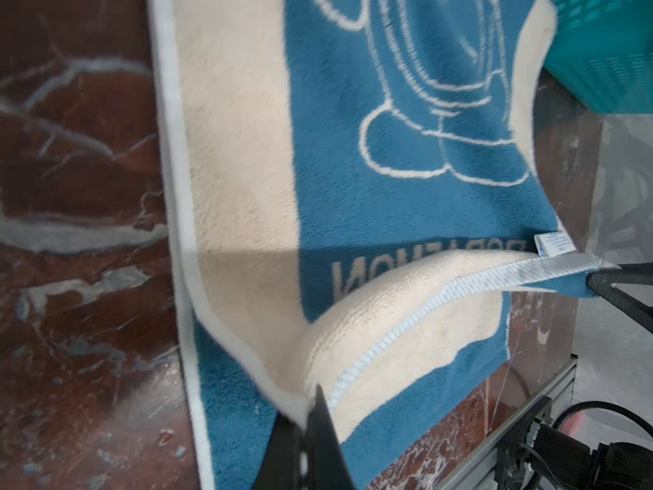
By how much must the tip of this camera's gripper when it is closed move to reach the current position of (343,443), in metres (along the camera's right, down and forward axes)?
(0.018, 0.067, 0.083)

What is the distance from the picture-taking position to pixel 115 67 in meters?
0.089

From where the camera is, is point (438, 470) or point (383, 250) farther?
point (438, 470)

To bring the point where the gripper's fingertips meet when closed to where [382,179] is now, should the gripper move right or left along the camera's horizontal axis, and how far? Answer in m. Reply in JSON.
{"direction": "right", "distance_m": 0.040}

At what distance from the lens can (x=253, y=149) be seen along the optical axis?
11.5cm

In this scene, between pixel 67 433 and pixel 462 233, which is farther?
pixel 462 233

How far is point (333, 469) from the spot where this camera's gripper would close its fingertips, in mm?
34

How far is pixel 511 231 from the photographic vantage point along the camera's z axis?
25.4cm

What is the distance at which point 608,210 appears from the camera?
61.0cm

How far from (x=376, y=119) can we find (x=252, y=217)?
8.5 cm

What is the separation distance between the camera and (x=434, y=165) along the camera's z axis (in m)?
0.189

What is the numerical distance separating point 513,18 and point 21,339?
14.65 inches

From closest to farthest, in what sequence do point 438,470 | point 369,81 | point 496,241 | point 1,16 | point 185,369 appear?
point 1,16 < point 185,369 < point 369,81 < point 496,241 < point 438,470

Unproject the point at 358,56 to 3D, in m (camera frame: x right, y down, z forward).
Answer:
(0.015, -0.087, 0.138)

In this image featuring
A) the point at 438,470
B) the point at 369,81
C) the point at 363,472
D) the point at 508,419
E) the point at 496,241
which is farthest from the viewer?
the point at 508,419

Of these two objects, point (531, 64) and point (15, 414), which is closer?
point (15, 414)

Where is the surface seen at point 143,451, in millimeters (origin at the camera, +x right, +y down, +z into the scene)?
(-76, 80, 108)

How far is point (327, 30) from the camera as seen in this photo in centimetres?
12.6

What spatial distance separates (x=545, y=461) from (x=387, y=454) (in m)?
0.339

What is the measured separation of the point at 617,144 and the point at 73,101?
2.797ft

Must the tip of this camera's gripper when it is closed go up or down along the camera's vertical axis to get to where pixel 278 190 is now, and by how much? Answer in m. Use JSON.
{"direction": "up", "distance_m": 0.074}

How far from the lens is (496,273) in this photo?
0.686 ft

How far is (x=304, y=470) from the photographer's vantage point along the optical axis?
0.069 metres

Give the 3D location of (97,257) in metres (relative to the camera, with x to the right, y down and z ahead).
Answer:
(-0.082, 0.004, 0.092)

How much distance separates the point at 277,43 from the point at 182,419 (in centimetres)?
15.7

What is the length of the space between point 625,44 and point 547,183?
15.9cm

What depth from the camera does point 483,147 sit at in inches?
8.51
